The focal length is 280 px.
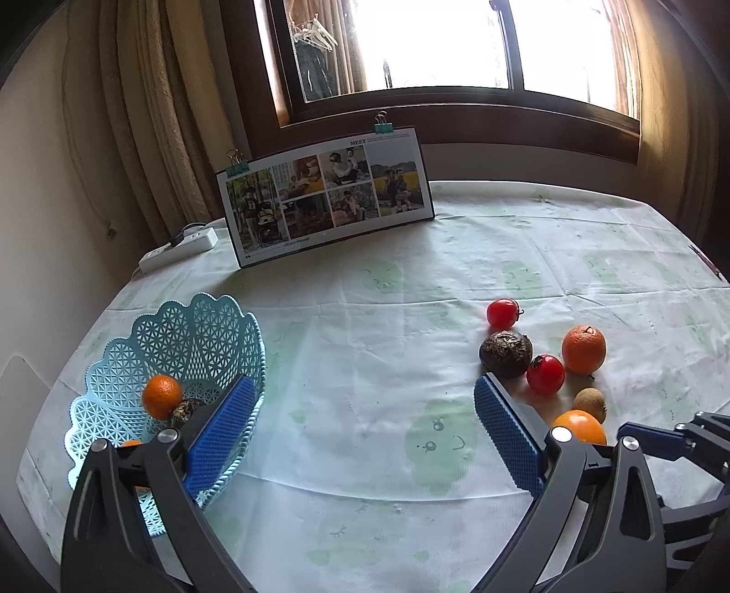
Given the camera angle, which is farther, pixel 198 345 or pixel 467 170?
pixel 467 170

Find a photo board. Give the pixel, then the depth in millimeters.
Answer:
(327, 201), 367 millimeters

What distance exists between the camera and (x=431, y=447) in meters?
0.154

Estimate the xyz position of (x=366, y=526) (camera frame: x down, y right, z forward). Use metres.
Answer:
(0.129, 0.002, 0.121)

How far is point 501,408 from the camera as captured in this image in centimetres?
8.4

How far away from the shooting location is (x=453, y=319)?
237 millimetres

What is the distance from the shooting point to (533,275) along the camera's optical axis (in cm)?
26.4

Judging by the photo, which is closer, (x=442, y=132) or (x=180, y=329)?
(x=180, y=329)

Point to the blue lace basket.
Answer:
[192,329]

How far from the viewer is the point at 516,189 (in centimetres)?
42.4

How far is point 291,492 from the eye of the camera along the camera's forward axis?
0.462ft

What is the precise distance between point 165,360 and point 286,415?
5.76 inches

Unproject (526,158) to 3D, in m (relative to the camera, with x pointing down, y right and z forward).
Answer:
(-0.396, 0.459, 0.616)

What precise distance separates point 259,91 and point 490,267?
780 mm

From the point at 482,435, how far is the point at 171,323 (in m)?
0.282

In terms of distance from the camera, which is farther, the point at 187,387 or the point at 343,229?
the point at 343,229

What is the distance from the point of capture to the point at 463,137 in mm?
637

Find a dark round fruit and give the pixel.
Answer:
(185,411)

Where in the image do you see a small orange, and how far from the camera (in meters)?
(163,395), 0.172 meters

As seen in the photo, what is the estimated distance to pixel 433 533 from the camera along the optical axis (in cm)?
11.1

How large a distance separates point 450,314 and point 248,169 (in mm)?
314
